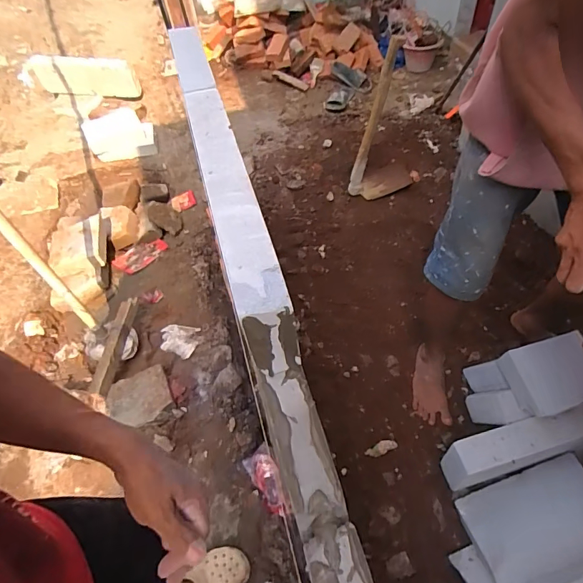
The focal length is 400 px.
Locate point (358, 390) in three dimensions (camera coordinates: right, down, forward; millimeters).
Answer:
(210, 302, 1239)

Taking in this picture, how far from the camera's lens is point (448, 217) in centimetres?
84.4

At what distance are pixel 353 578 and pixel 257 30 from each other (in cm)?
242.2

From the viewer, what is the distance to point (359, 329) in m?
1.343

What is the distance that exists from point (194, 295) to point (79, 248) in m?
0.469

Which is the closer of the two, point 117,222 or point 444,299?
point 444,299

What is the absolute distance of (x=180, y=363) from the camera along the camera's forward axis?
147.9 centimetres

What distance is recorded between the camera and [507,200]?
741mm

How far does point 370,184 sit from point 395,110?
582mm

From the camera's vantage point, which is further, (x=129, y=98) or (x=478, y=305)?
(x=129, y=98)

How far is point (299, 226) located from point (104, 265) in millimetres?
787

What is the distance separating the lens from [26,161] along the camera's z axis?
2120 millimetres

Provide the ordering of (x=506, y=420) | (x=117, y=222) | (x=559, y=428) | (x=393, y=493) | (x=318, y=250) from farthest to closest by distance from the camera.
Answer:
1. (x=117, y=222)
2. (x=318, y=250)
3. (x=393, y=493)
4. (x=506, y=420)
5. (x=559, y=428)

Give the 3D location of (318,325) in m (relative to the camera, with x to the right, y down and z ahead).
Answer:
(0.097, 0.114, 1.383)

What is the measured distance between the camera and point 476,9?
194.3cm

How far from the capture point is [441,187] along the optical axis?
5.177 ft

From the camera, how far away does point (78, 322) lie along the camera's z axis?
1.584 m

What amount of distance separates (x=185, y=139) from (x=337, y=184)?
34.70 inches

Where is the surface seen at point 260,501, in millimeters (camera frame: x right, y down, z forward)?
(-87, 626, 1245)

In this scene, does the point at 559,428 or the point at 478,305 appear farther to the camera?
the point at 478,305

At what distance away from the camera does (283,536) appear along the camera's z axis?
1.236 meters

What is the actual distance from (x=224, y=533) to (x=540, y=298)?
1196 mm

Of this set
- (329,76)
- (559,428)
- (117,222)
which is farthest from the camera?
(329,76)
